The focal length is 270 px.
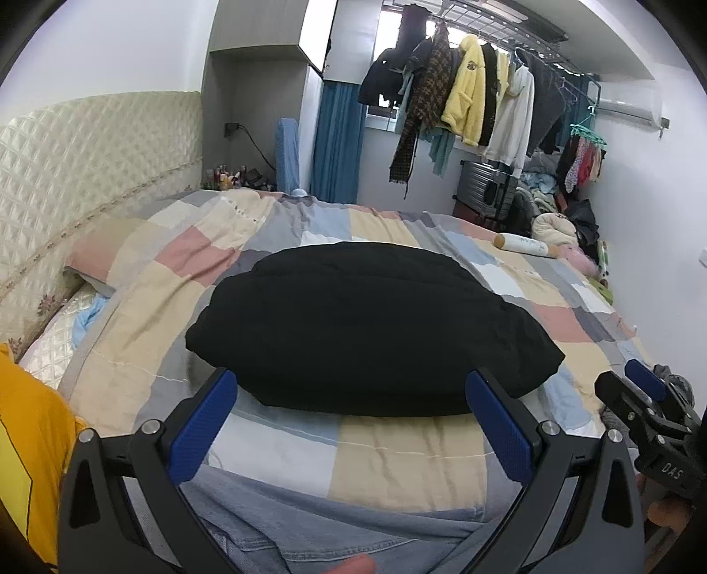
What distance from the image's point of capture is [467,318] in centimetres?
36.2

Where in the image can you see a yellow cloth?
(27,446)

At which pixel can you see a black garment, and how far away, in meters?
(367, 327), 0.323 meters

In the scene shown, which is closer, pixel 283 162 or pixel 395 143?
pixel 283 162

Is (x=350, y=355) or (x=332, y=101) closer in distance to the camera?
(x=350, y=355)

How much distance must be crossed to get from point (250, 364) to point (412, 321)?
0.205 meters

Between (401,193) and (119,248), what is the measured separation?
232.8cm

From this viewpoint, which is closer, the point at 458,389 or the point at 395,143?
the point at 458,389

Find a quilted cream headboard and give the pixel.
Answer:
(84, 177)

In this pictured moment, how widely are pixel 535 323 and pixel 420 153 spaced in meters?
2.205

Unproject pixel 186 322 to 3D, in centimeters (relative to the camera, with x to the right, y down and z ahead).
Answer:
(-30.2, 5.8, 43.4)

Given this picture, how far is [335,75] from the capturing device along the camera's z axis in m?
1.642

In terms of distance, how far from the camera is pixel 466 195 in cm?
215.8

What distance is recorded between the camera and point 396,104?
66.40 inches

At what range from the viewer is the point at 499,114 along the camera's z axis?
1283mm

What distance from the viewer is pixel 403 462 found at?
303 mm

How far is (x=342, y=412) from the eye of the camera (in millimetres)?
325

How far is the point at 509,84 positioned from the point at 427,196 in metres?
1.407

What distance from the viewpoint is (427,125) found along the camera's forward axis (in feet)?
3.845

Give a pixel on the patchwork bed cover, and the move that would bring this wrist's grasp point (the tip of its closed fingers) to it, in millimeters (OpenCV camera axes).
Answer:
(398, 459), offset (63, 189, 175)

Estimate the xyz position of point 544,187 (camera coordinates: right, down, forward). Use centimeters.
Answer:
(161.4, -85.6, 171.7)
